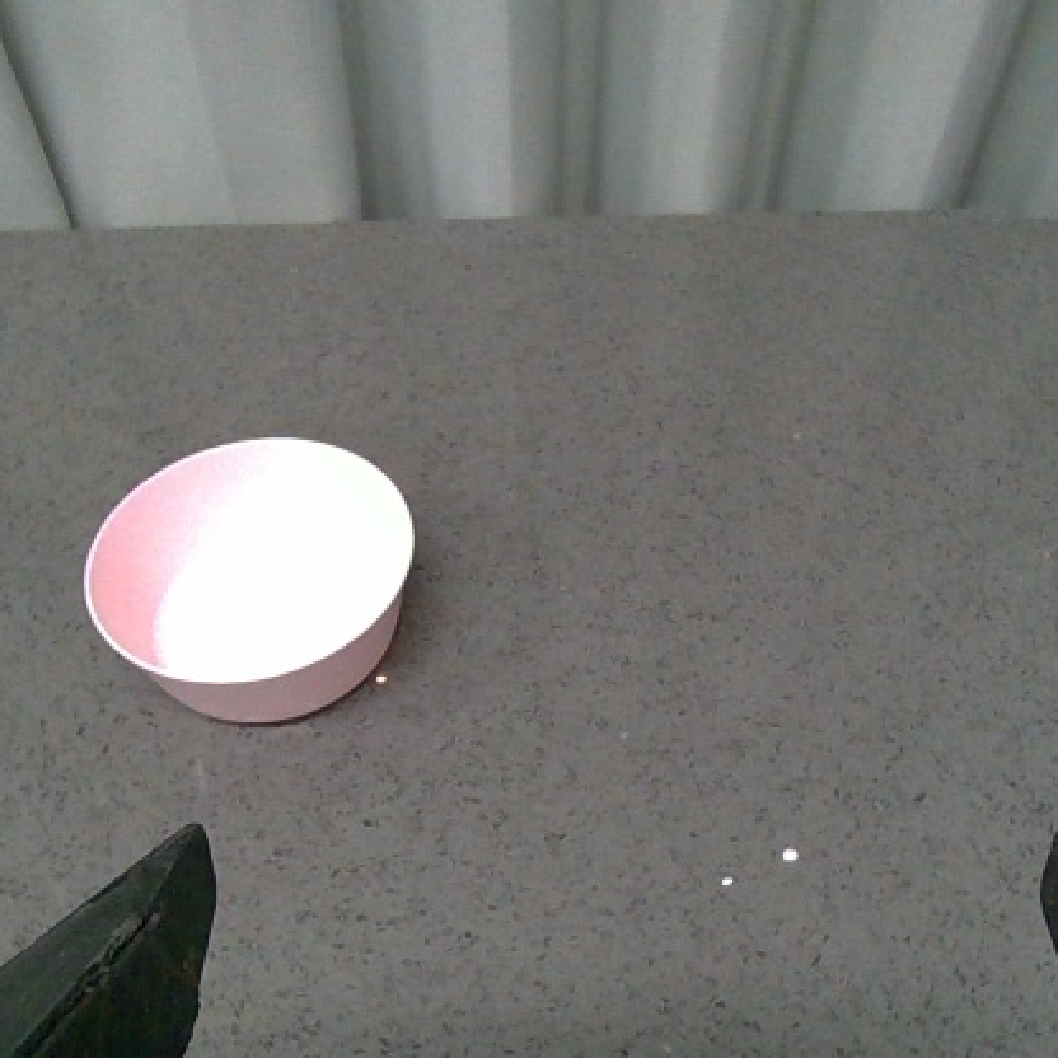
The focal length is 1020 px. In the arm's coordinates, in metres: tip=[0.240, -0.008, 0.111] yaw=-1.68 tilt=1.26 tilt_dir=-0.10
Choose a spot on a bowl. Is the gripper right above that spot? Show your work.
Bowl: at (250, 578)
Where the gripper would land: below the image
Offset right in the image ≈ -0.131 m
Offset up in the image ≈ 0.246 m
Image right, in the arm's axes = (cos(yaw), sin(yaw)) = (cos(-1.68), sin(-1.68)) = (-0.109, -0.994)
Image up, in the arm's axes = (-sin(yaw), cos(yaw)) = (0.994, -0.109)
Move = offset right × image right + offset up × image up = -0.131 × (-0.109, -0.994) + 0.246 × (0.994, -0.109) = (0.259, 0.103) m
Goal = tip + move = (0.240, -0.008) + (0.259, 0.103) = (0.499, 0.095) m
Length of the move = √(0.259² + 0.103²) = 0.279 m
Lined up (within 0.02 m)? 0.279 ≥ 0.02, so no
